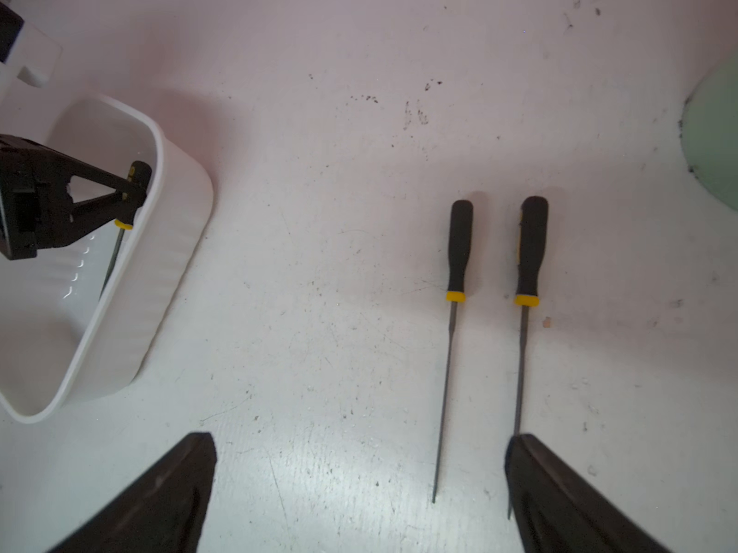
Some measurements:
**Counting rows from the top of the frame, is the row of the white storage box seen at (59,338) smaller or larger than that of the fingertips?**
The row number is smaller for the white storage box seen at (59,338).

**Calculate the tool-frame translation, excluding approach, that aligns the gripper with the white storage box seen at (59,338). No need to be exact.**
Go 33 centimeters to the left and 11 centimeters down.

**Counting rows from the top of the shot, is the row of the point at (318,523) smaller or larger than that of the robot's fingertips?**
The row number is larger for the point at (318,523).

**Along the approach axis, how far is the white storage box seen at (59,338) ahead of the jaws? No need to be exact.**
Close to 20 centimeters.

